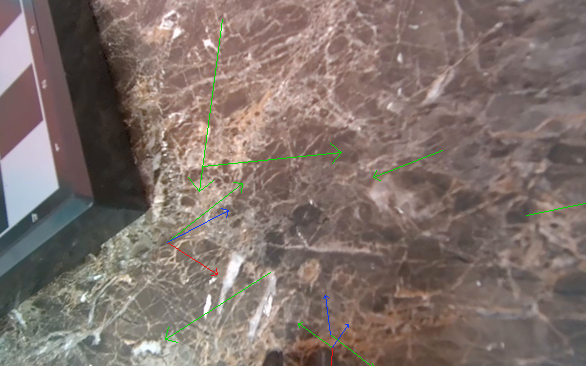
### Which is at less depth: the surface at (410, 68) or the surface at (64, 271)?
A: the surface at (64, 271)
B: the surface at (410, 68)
B

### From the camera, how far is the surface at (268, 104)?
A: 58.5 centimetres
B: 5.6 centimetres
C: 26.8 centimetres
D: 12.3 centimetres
D

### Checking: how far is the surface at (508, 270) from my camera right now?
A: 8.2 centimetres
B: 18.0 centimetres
A

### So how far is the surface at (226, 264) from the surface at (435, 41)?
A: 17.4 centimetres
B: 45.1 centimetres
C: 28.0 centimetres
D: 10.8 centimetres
D

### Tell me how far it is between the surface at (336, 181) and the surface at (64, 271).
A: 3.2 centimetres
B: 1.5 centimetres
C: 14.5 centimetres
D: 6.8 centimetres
C

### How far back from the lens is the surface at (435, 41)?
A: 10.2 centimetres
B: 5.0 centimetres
A

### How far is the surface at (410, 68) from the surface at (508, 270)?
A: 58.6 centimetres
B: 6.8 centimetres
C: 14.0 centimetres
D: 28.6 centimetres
B

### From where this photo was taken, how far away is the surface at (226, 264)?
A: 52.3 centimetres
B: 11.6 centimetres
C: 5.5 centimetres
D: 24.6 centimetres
B

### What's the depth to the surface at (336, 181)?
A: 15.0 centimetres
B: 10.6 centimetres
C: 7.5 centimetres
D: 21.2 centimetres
B

